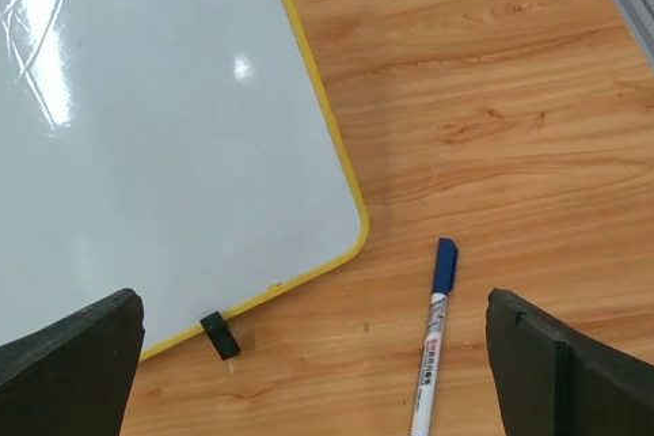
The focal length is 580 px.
side-to-side offset of the blue-capped white marker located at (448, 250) from fingertips
[A] 8.1 centimetres to the left
[B] 8.1 centimetres to the right
-> B
sideways move needed to align with the whiteboard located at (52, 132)?
[A] 14.2 centimetres to the left
[B] 14.2 centimetres to the right
-> A
camera to the whiteboard distance pls
[A] 42.5 centimetres
[B] 30.1 centimetres
[C] 15.0 centimetres
[D] 21.3 centimetres
-> B
